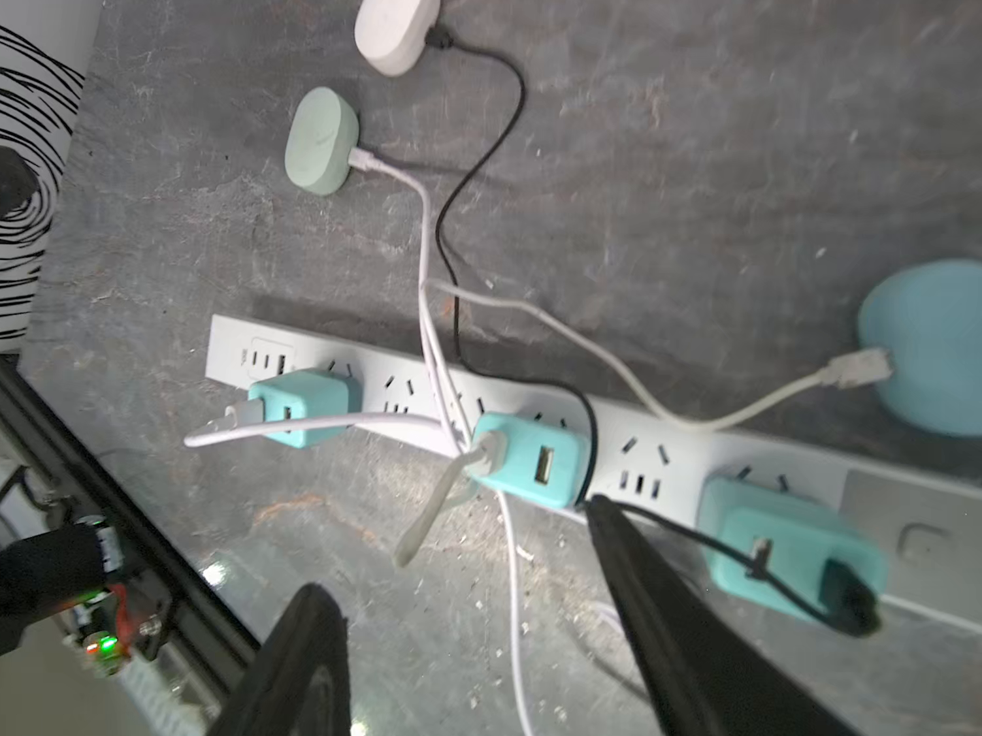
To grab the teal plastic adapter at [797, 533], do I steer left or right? right
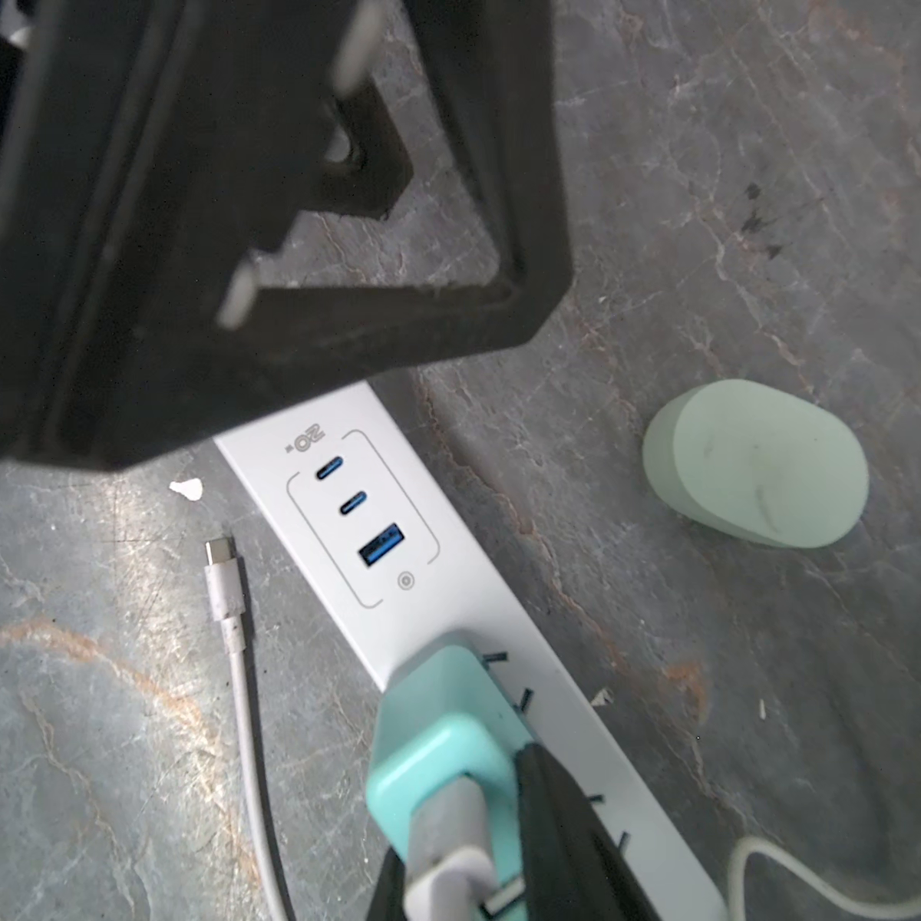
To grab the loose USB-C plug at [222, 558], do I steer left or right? left
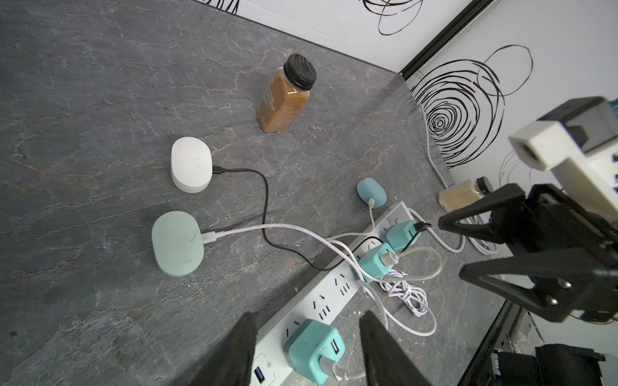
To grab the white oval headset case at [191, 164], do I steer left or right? left
